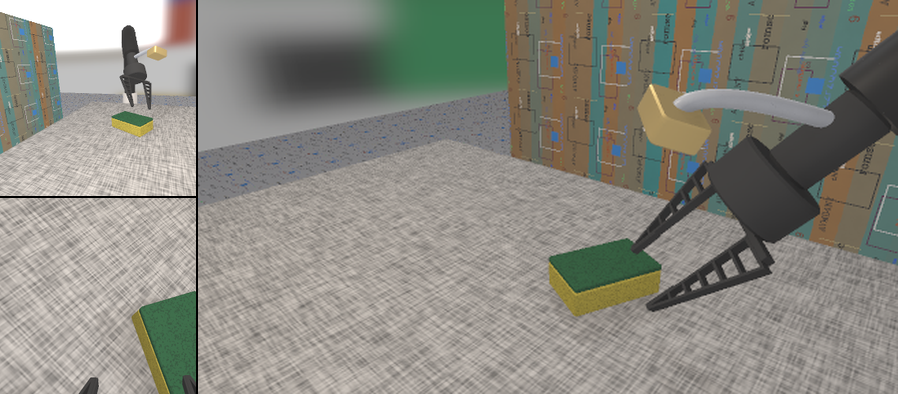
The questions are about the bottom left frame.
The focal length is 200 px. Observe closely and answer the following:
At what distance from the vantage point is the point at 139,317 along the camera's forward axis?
198 millimetres

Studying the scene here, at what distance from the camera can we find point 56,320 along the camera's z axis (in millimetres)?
218

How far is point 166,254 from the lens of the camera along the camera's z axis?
0.854 feet

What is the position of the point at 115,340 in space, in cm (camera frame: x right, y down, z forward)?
(1.9, 4.8, 21.5)

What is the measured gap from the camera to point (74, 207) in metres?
0.268

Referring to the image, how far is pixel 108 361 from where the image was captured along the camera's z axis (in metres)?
0.208

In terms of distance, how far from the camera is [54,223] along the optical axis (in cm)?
25.7

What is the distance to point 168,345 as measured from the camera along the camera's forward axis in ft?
0.592

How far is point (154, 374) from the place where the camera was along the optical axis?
19.5 cm

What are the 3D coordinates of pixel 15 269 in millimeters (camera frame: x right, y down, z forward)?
(-81, -27, 233)

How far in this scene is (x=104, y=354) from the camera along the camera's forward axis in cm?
21.0
